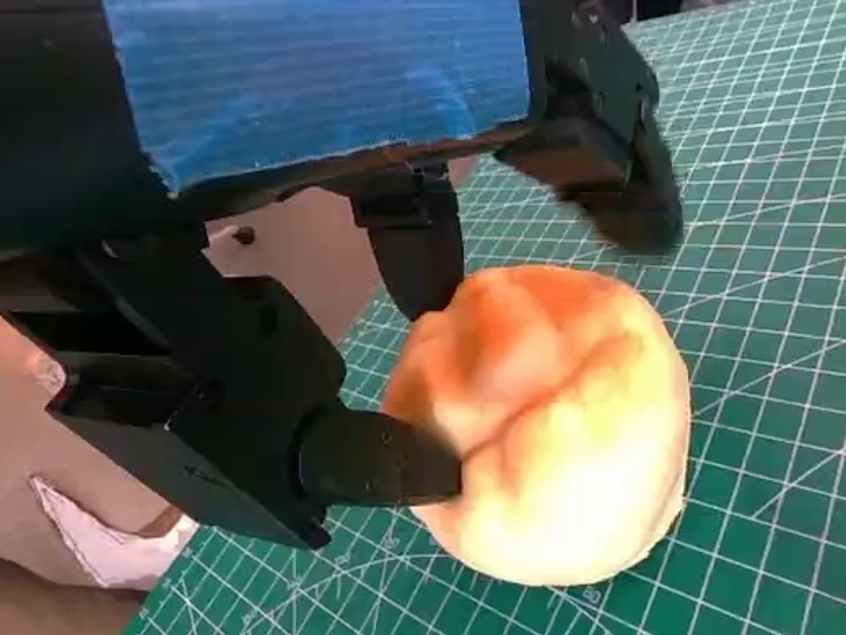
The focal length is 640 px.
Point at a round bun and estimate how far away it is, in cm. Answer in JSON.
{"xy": [550, 373], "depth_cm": 12.9}
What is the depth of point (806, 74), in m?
0.23
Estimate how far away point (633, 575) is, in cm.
13.7
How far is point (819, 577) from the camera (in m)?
0.12
